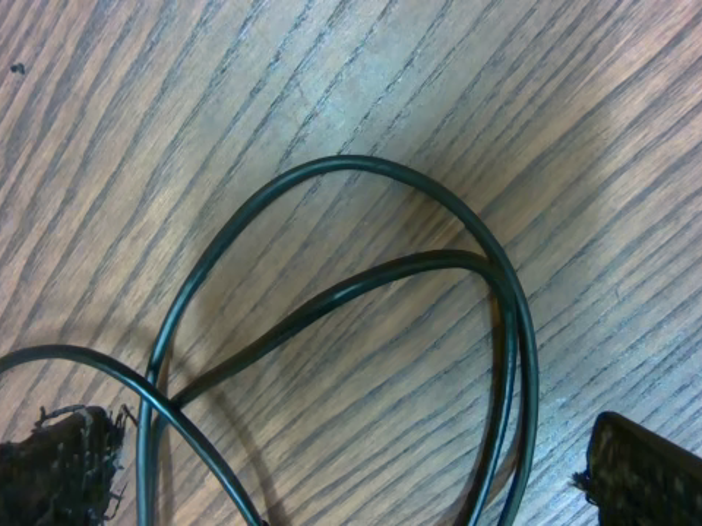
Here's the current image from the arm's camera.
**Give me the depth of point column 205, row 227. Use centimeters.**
about 14.6 centimetres

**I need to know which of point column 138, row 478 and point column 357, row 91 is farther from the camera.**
point column 138, row 478

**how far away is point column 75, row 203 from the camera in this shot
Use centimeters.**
about 14.9 centimetres

